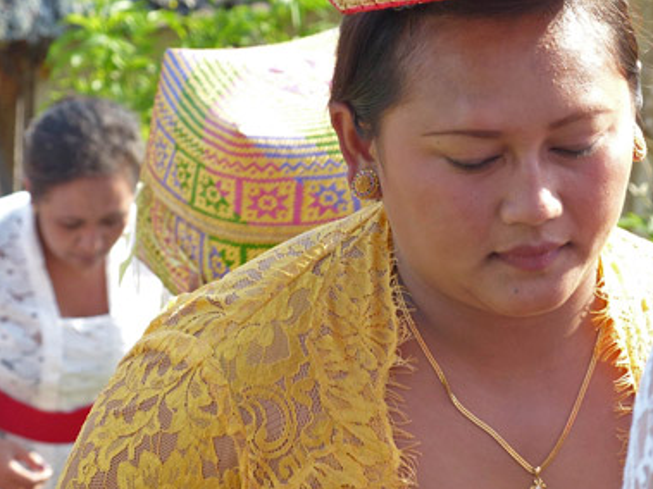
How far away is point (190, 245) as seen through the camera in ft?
9.51

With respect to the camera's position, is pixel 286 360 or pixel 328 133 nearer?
pixel 286 360

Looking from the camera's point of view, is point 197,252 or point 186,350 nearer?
point 186,350

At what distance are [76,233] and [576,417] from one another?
2.12m

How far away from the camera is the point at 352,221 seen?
212 centimetres

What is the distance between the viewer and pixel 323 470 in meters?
1.89

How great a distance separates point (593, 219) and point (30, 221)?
240 cm

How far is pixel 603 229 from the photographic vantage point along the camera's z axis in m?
1.84

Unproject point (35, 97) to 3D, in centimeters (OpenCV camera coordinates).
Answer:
(-134, -68, 698)

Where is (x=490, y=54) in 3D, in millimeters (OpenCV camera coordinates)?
(190, -221, 1763)

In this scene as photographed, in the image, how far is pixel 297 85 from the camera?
2934 mm

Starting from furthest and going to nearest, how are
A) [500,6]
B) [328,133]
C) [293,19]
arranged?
[293,19] > [328,133] > [500,6]

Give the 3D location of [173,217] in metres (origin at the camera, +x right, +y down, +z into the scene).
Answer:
(-0.30, -0.05, 2.97)

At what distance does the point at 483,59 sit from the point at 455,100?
6cm

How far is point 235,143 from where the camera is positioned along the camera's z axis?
109 inches

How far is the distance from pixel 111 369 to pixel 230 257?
4.11 feet

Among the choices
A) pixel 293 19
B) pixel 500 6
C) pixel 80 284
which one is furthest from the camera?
pixel 293 19

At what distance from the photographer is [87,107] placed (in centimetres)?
409

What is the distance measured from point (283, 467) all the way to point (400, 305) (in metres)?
0.27

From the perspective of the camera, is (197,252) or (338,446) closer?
(338,446)

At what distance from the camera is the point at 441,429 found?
1945 millimetres

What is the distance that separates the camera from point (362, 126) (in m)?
1.96

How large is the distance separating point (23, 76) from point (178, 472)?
18.1 feet
